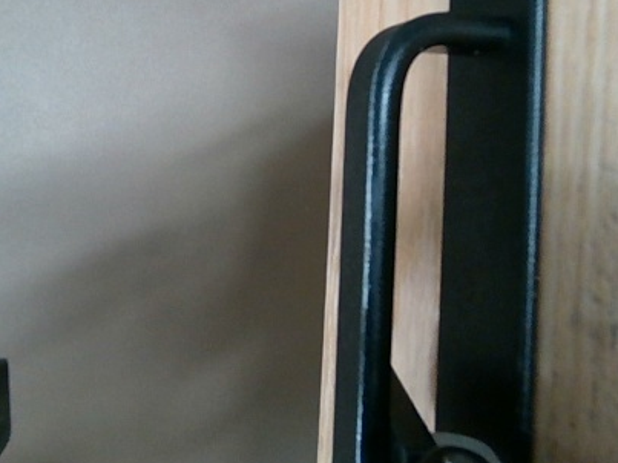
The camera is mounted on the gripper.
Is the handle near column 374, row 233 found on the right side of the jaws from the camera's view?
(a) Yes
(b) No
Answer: a
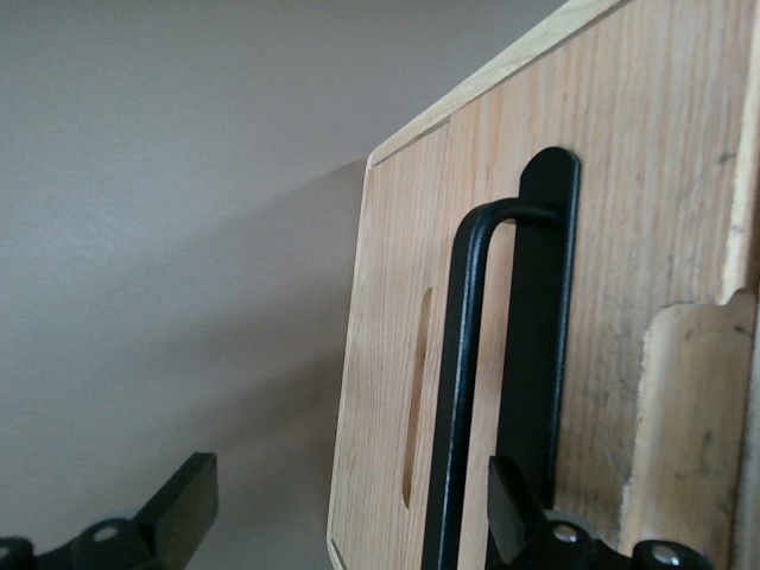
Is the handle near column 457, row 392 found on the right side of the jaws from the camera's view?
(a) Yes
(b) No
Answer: a
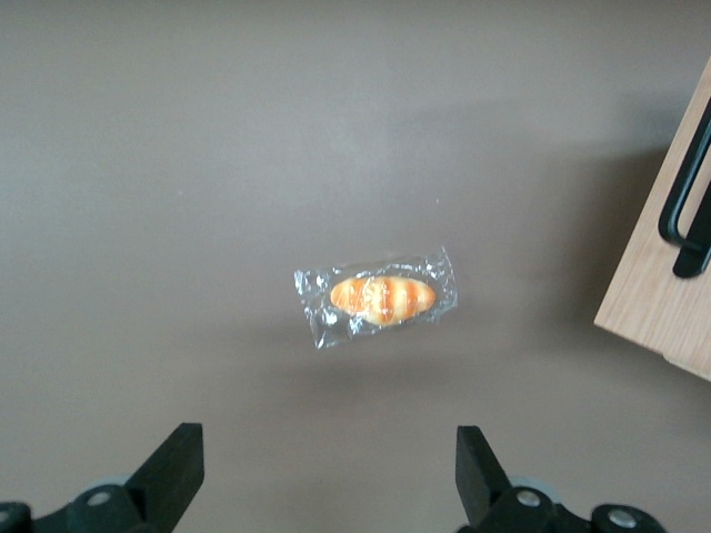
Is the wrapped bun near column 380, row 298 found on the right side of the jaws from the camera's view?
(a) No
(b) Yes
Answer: b
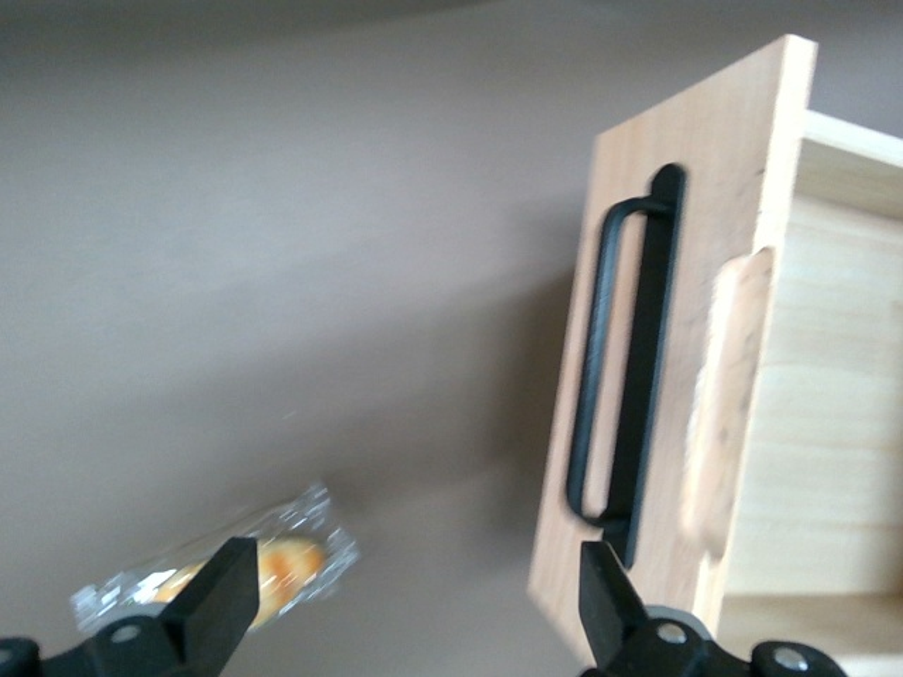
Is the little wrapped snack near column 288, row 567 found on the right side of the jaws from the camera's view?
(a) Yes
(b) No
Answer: b
